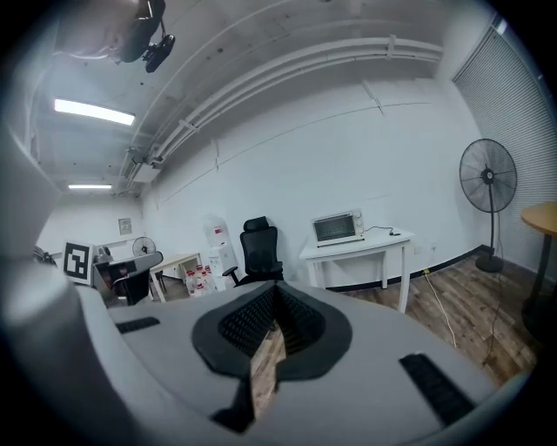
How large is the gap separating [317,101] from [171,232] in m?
3.88

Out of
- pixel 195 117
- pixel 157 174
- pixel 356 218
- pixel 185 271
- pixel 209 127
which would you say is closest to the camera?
pixel 356 218

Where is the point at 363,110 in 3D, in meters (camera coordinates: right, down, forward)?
(1.051, -1.330, 1.157)

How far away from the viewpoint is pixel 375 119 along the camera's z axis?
1121 millimetres

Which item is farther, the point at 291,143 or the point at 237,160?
the point at 237,160

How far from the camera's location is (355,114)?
120.1 cm

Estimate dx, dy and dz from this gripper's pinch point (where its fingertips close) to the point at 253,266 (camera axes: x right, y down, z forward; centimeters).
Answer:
(-29.2, 54.3, 147.1)

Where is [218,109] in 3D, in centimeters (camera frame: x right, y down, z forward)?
(-82.5, -154.1, 143.7)

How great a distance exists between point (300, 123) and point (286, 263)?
1834 mm

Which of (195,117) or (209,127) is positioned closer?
(195,117)

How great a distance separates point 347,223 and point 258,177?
4.096ft

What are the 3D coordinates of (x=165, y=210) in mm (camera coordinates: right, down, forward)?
(-2830, -211, 2731)

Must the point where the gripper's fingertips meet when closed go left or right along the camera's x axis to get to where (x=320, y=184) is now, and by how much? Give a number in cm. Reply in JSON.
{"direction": "right", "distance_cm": 50.3}

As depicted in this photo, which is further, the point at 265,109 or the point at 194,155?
the point at 194,155

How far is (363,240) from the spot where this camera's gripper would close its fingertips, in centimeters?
109.2

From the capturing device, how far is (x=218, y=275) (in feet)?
5.73

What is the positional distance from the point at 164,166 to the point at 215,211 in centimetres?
240.9

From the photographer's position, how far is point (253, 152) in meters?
1.71

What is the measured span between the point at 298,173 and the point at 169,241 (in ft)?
11.35

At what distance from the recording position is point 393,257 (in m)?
1.19

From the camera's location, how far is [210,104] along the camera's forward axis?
50.14 inches

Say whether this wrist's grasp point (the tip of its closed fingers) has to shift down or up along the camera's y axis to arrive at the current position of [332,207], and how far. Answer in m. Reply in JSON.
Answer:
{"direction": "up", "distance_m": 0.177}

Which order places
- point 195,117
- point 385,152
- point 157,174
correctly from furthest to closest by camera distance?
1. point 157,174
2. point 195,117
3. point 385,152

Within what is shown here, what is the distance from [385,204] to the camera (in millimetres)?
1193

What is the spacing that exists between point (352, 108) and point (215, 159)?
2149 millimetres

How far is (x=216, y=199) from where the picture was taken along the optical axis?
2014 millimetres

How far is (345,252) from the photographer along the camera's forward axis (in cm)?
86.2
